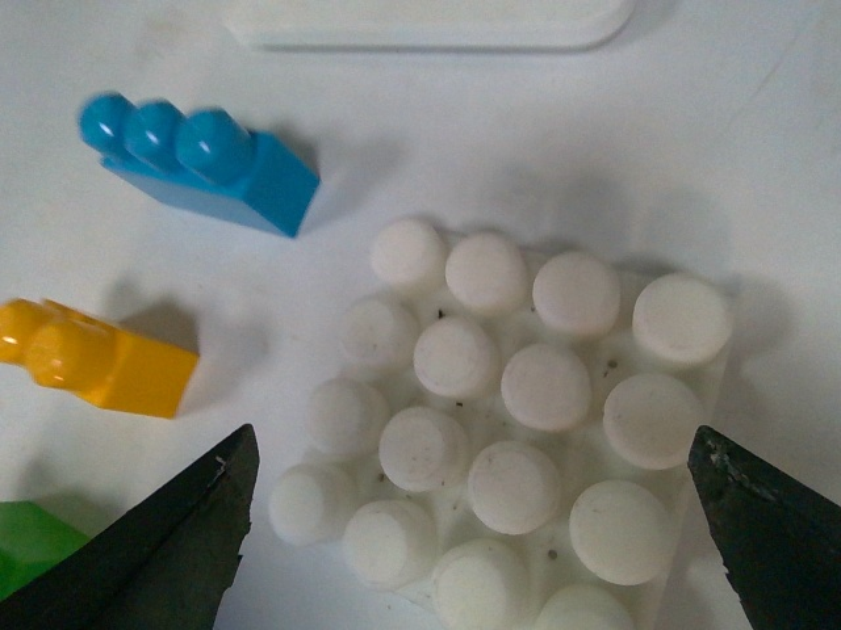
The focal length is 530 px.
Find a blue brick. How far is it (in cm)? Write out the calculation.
Location: (217, 169)
Endpoints: (79, 125), (314, 191)
Span in pixels = sqrt((314 - 79)**2 + (191 - 125)**2) = 244 px
Physical span ~ 10.7 cm
Depth = focal length * physical span / span in pixels = 530 * 10.7 / 244 = 23.2 cm
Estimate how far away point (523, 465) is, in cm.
15.4
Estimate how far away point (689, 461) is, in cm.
10.3
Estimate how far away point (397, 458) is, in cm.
16.9
